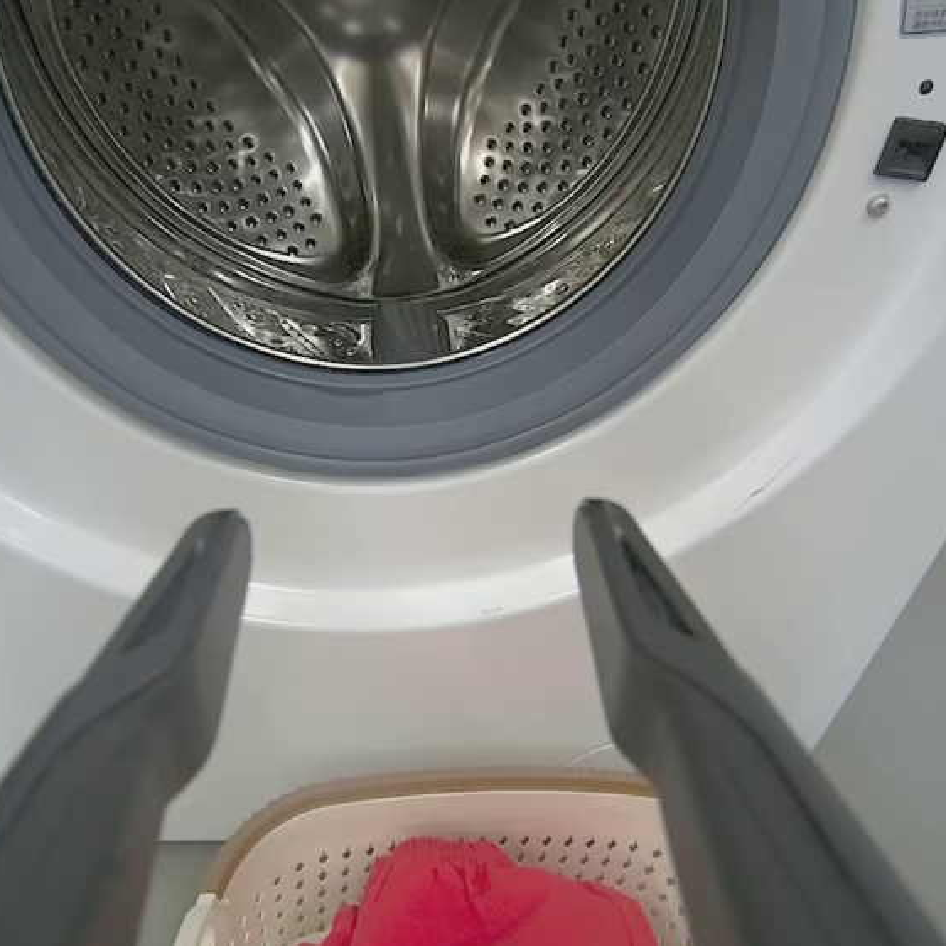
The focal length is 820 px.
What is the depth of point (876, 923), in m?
0.054
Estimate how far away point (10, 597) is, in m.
0.350
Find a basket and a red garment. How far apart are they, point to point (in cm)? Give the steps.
Basket: at (567, 818), depth ~ 42.0 cm
Red garment: at (478, 931), depth ~ 35.3 cm
Gap across the image ~ 5.2 cm
Depth gap = 42.0 - 35.3 = 6.7 cm
Distance = sqrt(gap across the image**2 + depth gap**2) = sqrt(5.2**2 + 6.7**2) = 8.5 cm
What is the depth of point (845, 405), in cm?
33.6
